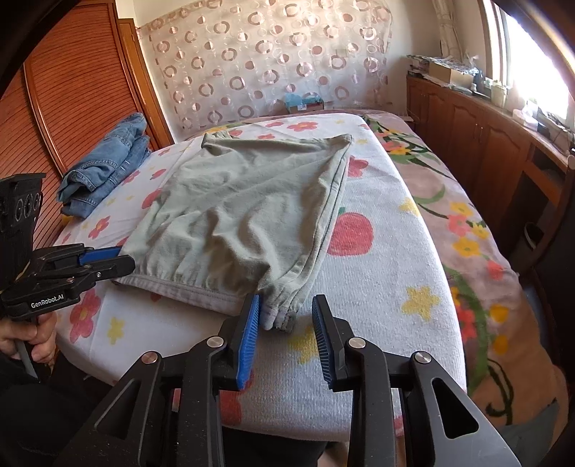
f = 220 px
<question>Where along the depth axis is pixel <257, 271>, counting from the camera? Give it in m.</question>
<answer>0.148 m</answer>
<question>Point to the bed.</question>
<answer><377, 287></answer>
